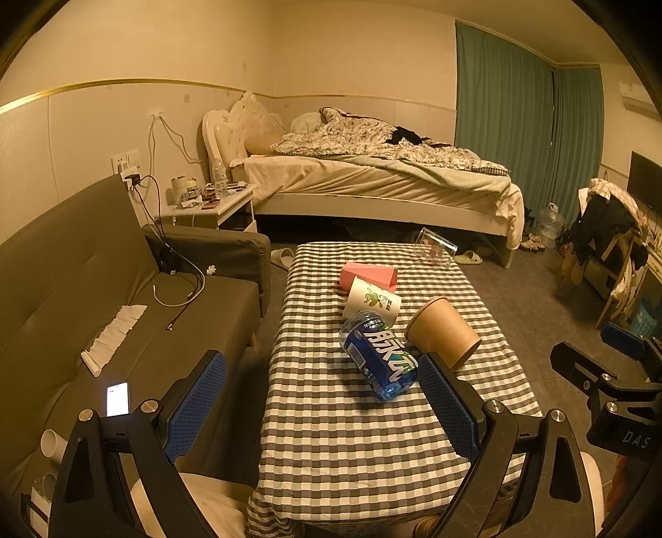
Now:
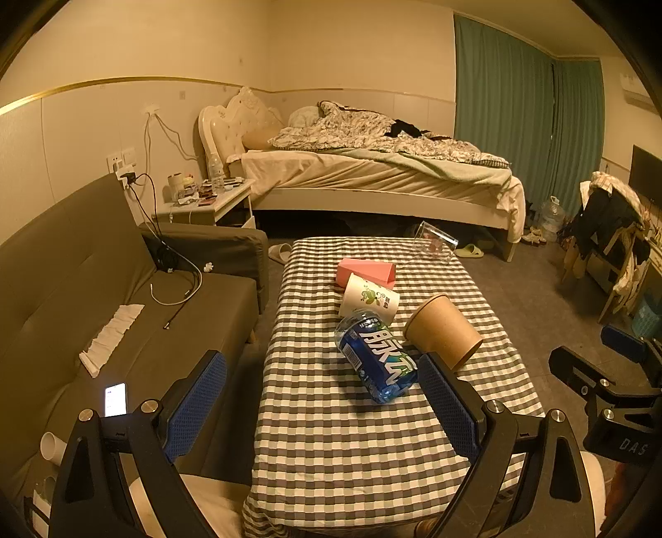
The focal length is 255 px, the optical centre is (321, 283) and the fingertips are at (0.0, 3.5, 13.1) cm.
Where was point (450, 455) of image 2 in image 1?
[450, 451]
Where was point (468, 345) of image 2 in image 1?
[467, 345]
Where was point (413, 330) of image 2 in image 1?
[414, 331]
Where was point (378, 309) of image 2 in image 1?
[381, 311]
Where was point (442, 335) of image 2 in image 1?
[442, 335]
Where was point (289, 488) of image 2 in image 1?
[296, 483]
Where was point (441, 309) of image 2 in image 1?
[440, 311]
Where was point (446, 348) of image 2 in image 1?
[446, 348]
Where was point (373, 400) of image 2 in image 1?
[376, 397]
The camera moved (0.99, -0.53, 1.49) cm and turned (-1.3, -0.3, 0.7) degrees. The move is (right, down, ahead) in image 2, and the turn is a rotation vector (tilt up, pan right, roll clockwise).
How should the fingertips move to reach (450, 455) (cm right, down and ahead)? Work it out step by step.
Same point in image 1: (450, 451)
Lens distortion: too large to triangulate
Depth by eye ≈ 21.7 cm
Right of the camera ≈ 15.0 cm
Down from the camera ≈ 19.9 cm
Offset = (right, down, depth) − fingertips = (15.0, 19.9, 21.7) − (0.0, 3.5, 13.1) = (15.0, 16.4, 8.6) cm
Between the fingers? no
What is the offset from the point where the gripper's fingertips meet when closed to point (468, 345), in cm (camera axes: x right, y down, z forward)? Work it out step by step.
Same point in image 1: (467, 345)
Lens distortion: too large to triangulate
Depth by eye ≈ 26.6 cm
Right of the camera ≈ 17.8 cm
Down from the camera ≈ 7.5 cm
Offset = (right, down, depth) − fingertips = (17.8, 7.5, 26.6) − (0.0, 3.5, 13.1) = (17.8, 4.0, 13.5) cm
Between the fingers? no
